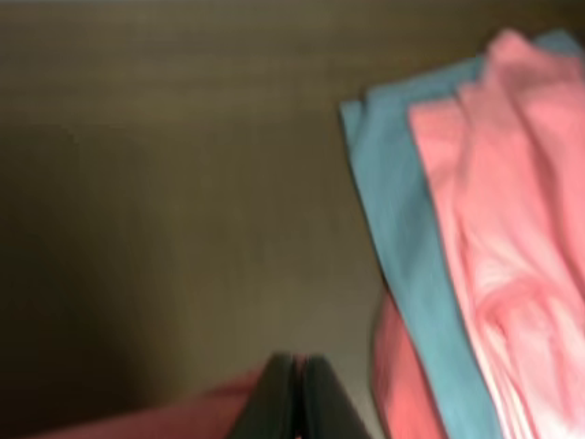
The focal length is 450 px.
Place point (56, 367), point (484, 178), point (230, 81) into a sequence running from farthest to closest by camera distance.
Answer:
point (230, 81)
point (484, 178)
point (56, 367)

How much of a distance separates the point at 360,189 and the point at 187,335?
21.6cm

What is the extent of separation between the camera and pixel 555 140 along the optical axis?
1.378 ft

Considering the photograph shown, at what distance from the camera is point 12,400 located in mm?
378

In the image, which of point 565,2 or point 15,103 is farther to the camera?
point 565,2

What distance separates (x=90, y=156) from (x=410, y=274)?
329mm

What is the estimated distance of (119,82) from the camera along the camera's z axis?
0.45 metres

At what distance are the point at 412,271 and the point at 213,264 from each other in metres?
0.19

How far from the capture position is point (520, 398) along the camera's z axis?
1.246 ft

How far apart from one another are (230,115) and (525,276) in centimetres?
32.5

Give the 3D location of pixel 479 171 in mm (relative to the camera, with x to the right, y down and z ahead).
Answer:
(184, -47, 433)

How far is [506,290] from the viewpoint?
0.40 meters

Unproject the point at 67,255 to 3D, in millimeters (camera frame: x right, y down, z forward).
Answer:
(-207, 33, 409)

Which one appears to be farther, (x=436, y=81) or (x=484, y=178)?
(x=436, y=81)

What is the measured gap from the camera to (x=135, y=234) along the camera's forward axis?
419mm

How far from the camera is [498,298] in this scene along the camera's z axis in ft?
1.32

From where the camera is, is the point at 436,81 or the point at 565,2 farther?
the point at 565,2

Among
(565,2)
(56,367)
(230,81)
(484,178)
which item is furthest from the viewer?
(565,2)

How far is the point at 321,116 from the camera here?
46.4 cm

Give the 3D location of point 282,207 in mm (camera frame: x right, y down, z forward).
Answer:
(-10, -12, 438)

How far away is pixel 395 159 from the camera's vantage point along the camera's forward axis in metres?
0.45

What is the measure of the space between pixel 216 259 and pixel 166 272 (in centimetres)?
4.8

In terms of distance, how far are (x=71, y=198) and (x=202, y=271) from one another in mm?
143
